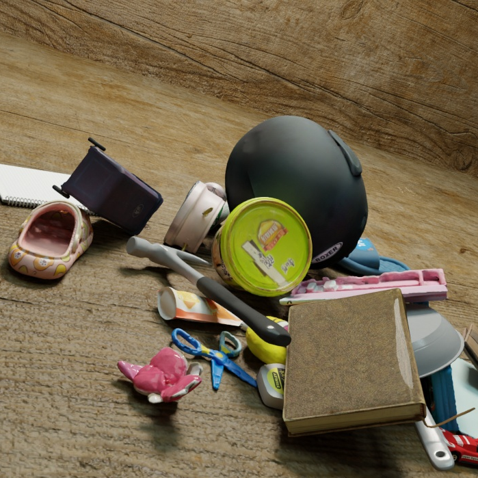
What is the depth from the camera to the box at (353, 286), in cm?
93.0
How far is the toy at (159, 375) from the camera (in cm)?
64.4
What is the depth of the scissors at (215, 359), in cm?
76.2
